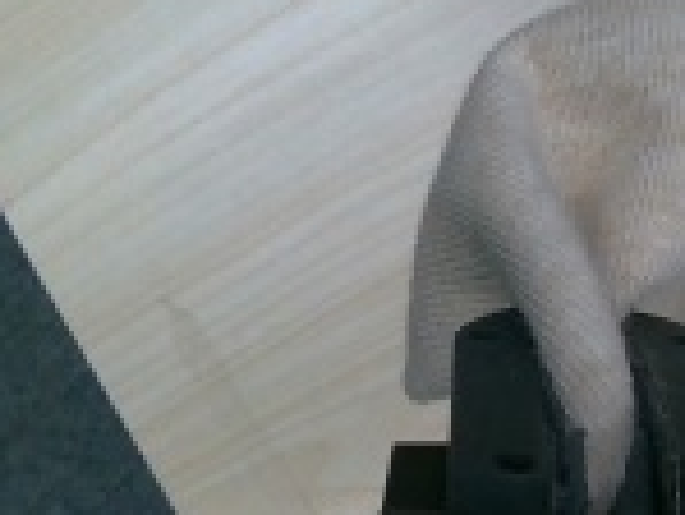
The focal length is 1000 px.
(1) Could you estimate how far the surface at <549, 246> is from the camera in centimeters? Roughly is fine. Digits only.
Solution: 10
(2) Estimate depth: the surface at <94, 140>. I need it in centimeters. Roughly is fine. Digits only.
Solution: 31
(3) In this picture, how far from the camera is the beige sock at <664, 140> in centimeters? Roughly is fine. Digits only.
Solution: 11
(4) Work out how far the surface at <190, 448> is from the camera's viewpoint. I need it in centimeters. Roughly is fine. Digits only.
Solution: 30
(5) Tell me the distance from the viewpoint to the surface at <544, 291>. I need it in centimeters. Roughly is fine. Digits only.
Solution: 9
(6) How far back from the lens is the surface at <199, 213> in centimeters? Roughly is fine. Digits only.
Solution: 30
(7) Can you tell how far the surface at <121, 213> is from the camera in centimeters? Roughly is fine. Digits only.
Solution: 31
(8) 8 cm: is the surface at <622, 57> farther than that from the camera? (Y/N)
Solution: Y
